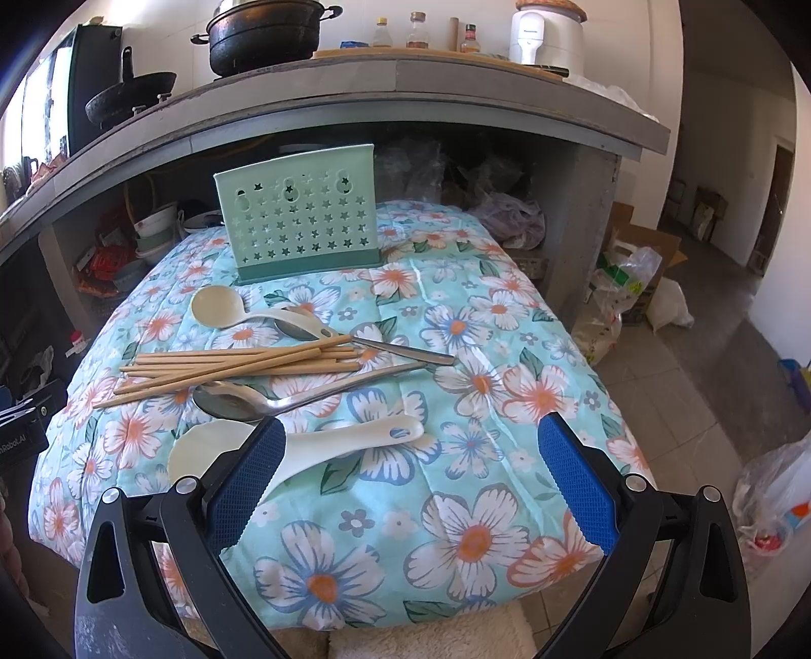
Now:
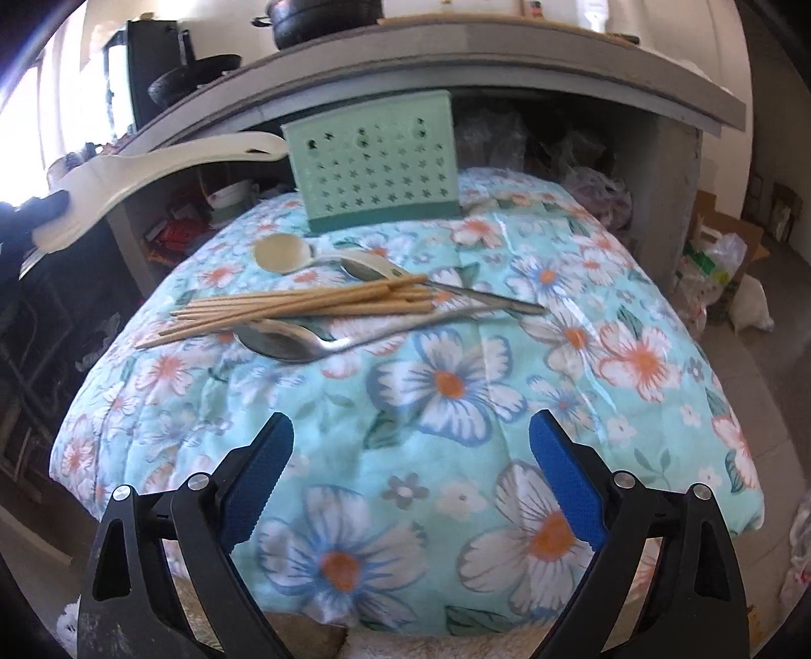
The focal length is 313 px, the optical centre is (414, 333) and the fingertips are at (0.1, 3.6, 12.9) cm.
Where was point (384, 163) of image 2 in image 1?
[310, 215]
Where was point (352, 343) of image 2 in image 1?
[294, 403]
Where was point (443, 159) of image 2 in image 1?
[365, 212]
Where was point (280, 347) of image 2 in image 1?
[233, 408]
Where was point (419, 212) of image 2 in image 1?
[341, 260]
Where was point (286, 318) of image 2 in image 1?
[232, 378]
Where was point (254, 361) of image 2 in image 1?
[211, 422]
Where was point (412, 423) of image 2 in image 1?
[354, 471]
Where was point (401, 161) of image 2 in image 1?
[325, 213]
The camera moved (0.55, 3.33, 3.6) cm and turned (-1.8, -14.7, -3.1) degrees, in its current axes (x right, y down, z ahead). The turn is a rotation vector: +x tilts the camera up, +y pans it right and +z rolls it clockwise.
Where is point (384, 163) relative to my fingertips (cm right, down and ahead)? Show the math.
Match in image 1: (310, 215)
Lens distortion: too large to triangulate
Estimated depth ~ 28.9 cm
Right of the camera ~ -3.1 cm
Down from the camera ~ -17.6 cm
Offset = (right, down, depth) - fingertips = (-3.1, -17.6, 28.9) - (0.1, 3.6, 12.9) = (-3.2, -21.2, 16.0) cm
If I closed now, would that point be between the fingertips? no
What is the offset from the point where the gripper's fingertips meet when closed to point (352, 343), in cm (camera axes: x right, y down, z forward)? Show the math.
Match in image 1: (294, 403)
Lens distortion: too large to triangulate
Estimated depth ~ 18.9 cm
Right of the camera = (x - centre x) * depth / focal length = (352 - 414) * 18.9 / 313 = -3.7 cm
Down from the camera = (y - centre y) * depth / focal length = (343 - 333) * 18.9 / 313 = 0.6 cm
Offset = (right, down, depth) - fingertips = (-3.7, 0.6, 18.9) - (0.1, 3.6, 12.9) = (-3.8, -3.0, 6.0) cm
If I closed now, would that point be between the fingertips? no
